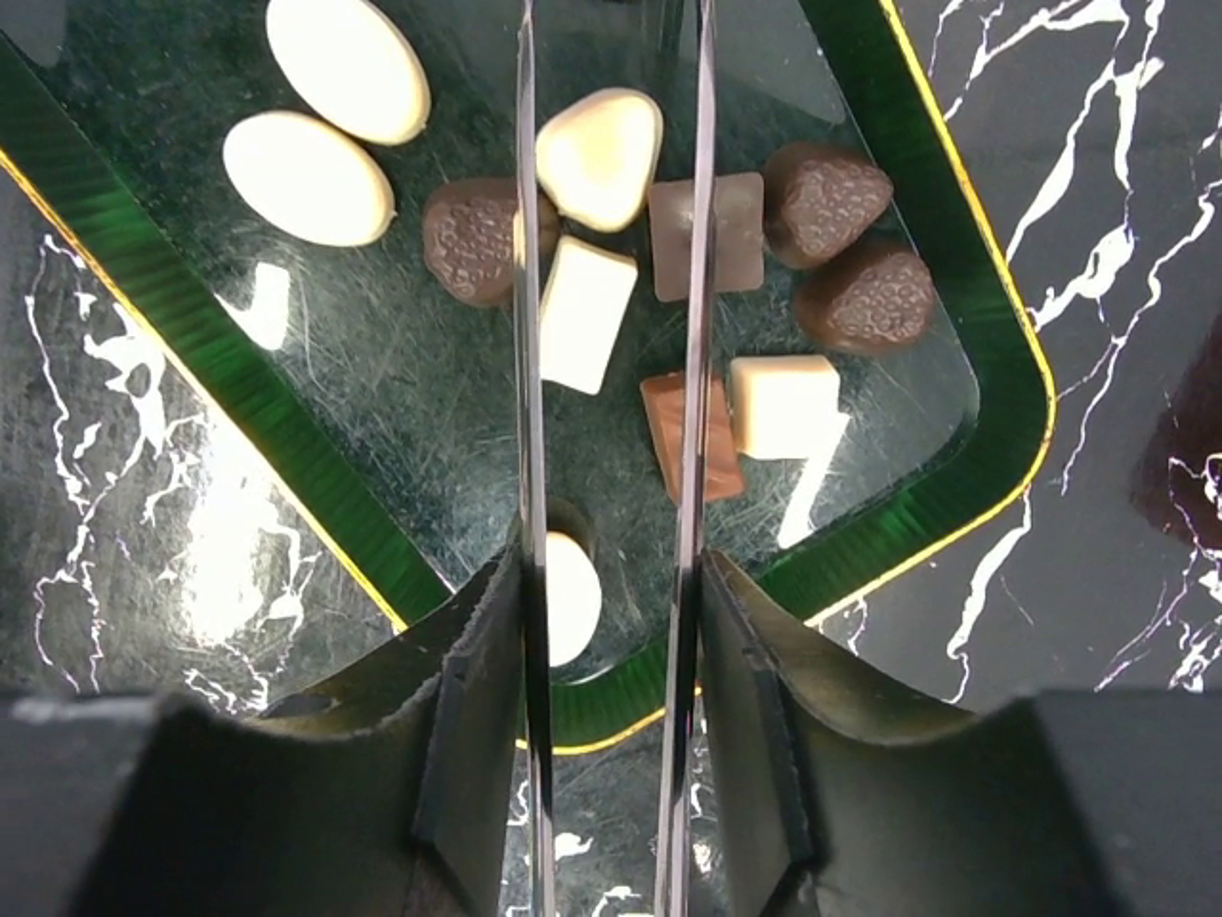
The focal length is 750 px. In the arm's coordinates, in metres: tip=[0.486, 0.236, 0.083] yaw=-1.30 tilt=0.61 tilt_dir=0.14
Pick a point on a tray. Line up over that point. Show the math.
Tray: at (371, 386)
Where the gripper would land: (591, 475)
Gap right in the picture ≈ -0.058 m
Gap up in the picture ≈ 0.026 m
Picture right, in the arm's axes = (cos(yaw), sin(yaw)) = (cos(-1.30), sin(-1.30)) = (0.267, -0.964)
Picture up, in the arm's axes = (-sin(yaw), cos(yaw)) = (0.964, 0.267)
Move = gap right · picture right + gap up · picture up = -0.058 · (0.267, -0.964) + 0.026 · (0.964, 0.267) = (0.010, 0.063) m
Goal = tip + move = (0.486, 0.236) + (0.010, 0.063) = (0.496, 0.299) m
Distance to move = √(0.010² + 0.063²) = 0.064 m
Lined up already (within 0.02 m)? 0.064 ≥ 0.02, so no
